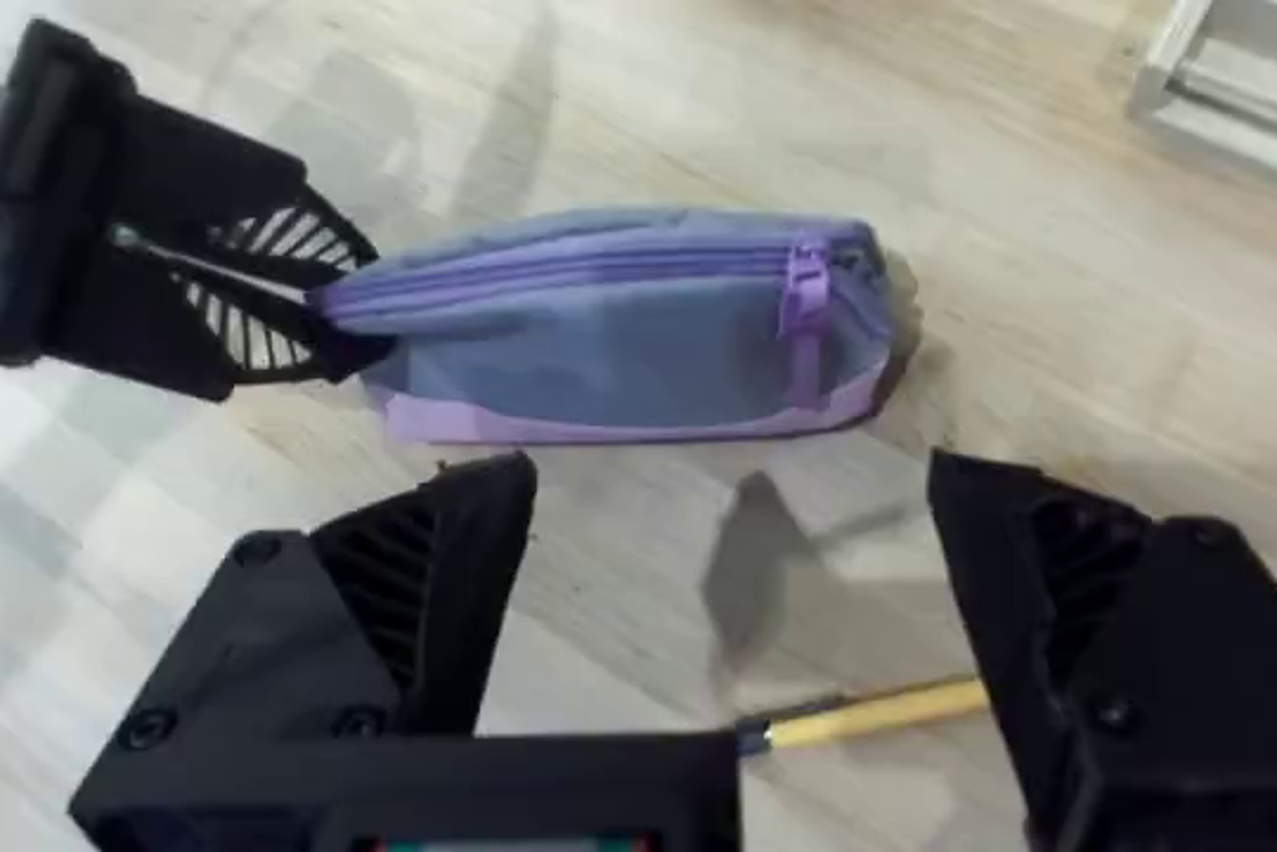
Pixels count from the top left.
real length of the bag at <604, 327>? Answer: approximately 18.9 cm
